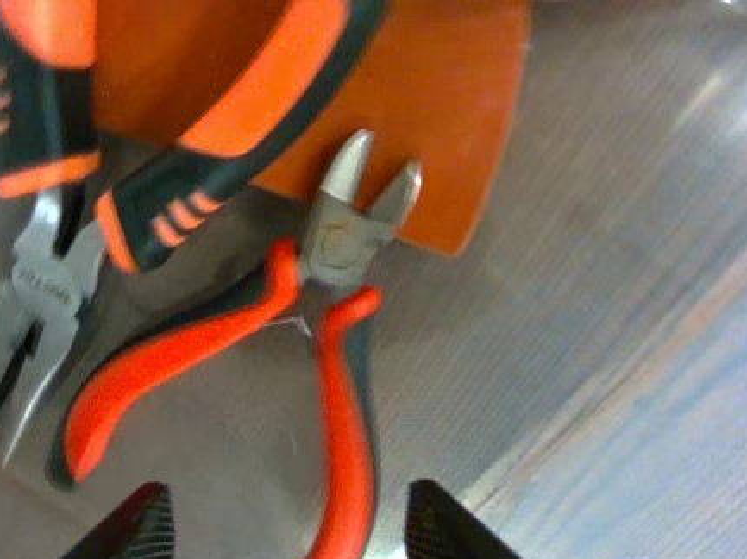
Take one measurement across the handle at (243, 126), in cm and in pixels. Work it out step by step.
Real span ≈ 1.3 cm
Endpoints: (217, 101), (275, 157)
Apparent span = √((275 - 217)² + (157 - 101)²) = 81 px
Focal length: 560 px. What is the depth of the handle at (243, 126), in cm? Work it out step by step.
Depth = focal length · real span / apparent span = 560 · 1.3 / 81 = 9.0 cm
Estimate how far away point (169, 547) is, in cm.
9.4
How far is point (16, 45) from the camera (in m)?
0.089
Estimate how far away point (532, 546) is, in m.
0.147
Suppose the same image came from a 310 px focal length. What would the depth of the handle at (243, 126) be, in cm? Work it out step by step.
Depth = focal length · real span / apparent span = 310 · 1.3 / 81 = 5.0 cm
